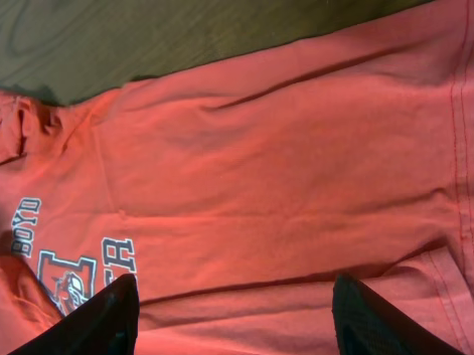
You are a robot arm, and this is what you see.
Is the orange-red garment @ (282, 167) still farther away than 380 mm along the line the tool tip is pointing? No.
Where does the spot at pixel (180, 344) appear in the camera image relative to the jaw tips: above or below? Below.
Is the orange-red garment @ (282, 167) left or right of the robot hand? Right.
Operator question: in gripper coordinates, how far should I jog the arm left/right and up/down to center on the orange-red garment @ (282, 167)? Right: 40 mm; down: 36 mm.
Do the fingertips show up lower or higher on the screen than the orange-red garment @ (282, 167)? Lower.
